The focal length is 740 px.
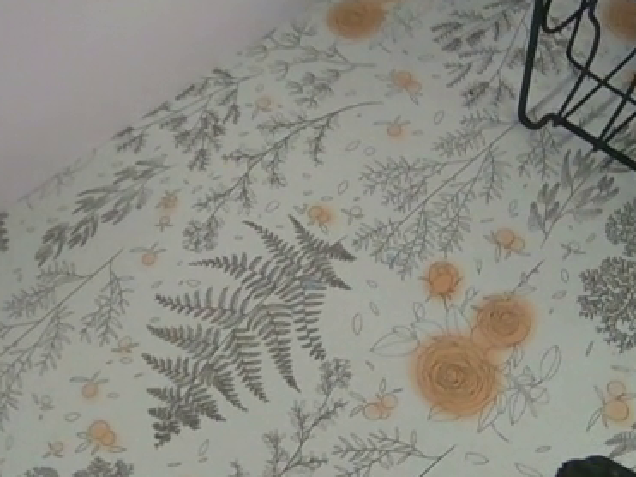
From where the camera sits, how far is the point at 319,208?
1.522 ft

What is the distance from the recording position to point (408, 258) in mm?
447

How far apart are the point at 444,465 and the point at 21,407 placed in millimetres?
233

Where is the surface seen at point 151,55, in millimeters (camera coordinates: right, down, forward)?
(-109, -119, 473)

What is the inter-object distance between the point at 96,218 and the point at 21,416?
0.13 metres

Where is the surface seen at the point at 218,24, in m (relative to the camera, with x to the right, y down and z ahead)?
(-0.068, -0.144, 0.497)

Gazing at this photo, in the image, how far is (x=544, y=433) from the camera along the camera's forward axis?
39.7 centimetres

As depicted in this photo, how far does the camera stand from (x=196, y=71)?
512 mm

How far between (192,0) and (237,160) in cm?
10.6

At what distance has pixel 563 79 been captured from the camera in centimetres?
50.7

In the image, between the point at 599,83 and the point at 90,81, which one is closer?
the point at 90,81

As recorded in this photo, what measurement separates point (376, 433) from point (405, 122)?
202 mm

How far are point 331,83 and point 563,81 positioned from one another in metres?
0.15

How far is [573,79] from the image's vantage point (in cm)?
50.7

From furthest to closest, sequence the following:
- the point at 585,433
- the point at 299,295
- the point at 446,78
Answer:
1. the point at 446,78
2. the point at 299,295
3. the point at 585,433

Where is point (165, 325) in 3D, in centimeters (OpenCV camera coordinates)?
(-9.0, 5.1, 42.8)

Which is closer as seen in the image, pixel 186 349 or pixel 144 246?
pixel 186 349

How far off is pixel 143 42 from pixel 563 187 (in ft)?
0.88

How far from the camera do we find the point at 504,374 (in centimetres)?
41.2

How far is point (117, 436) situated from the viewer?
1.301 ft

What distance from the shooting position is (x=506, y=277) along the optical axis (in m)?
0.44

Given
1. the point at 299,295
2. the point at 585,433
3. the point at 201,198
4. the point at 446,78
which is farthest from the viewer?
the point at 446,78
